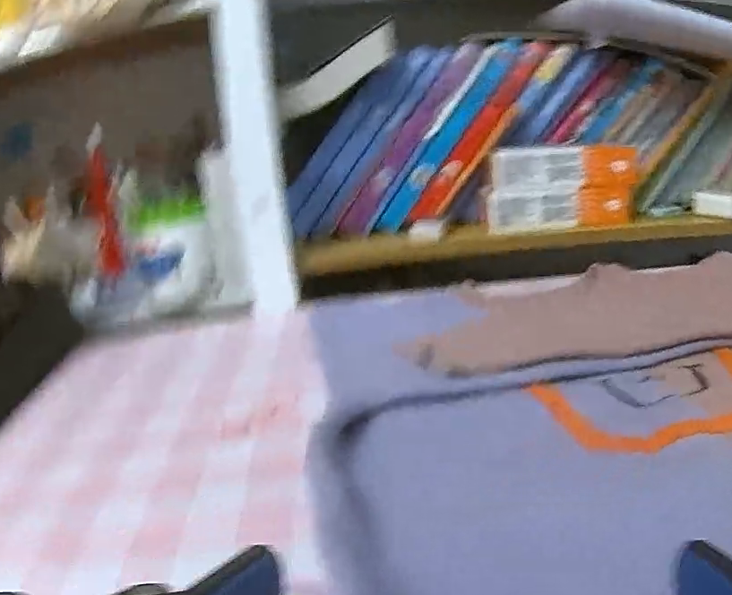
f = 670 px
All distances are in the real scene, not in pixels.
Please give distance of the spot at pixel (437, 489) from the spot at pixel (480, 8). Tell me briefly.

They're about 576 millimeters apart.

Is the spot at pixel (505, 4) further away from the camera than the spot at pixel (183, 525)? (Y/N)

Y

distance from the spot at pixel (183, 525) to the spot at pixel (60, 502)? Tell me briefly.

They're about 88 millimeters apart.

